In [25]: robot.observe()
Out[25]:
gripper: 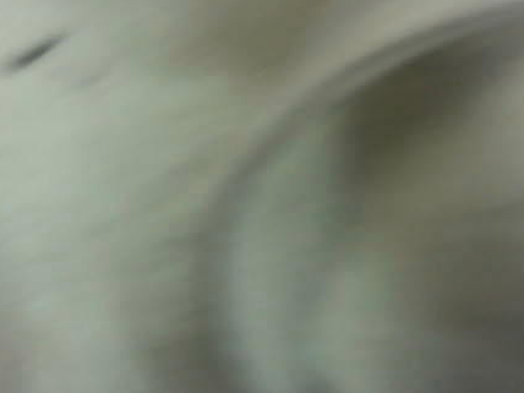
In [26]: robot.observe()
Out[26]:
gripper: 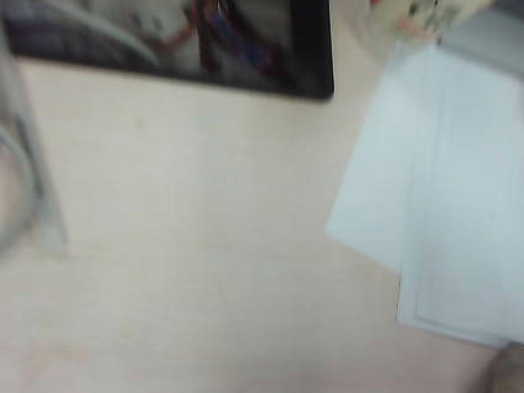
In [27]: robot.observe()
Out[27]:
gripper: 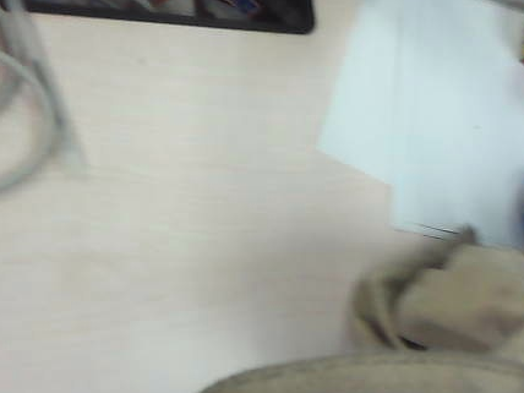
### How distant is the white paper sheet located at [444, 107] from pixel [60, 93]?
About 0.304 metres.

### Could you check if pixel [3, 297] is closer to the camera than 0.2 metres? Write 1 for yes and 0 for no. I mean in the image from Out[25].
1

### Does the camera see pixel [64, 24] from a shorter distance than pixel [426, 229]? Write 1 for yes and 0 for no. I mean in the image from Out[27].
1

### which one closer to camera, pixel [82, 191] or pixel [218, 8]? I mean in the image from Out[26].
It's pixel [82, 191].

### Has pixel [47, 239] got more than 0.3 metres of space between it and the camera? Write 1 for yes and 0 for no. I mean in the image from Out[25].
0

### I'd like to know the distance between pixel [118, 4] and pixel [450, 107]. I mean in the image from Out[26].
I'd say 0.264 metres.

